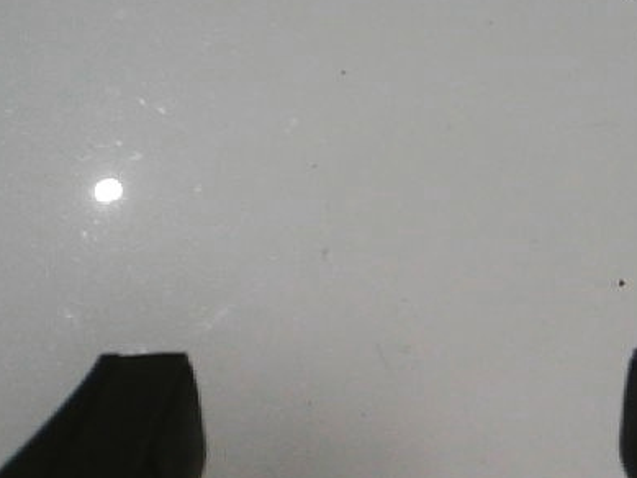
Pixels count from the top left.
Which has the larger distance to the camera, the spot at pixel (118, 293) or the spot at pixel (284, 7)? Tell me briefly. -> The spot at pixel (284, 7), by depth.
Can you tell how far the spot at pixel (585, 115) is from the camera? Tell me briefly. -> Looks like 448 mm.
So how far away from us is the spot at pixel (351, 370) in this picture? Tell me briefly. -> The camera is 378 mm from the spot at pixel (351, 370).
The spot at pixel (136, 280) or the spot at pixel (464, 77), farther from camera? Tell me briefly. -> The spot at pixel (464, 77) sits farther back.
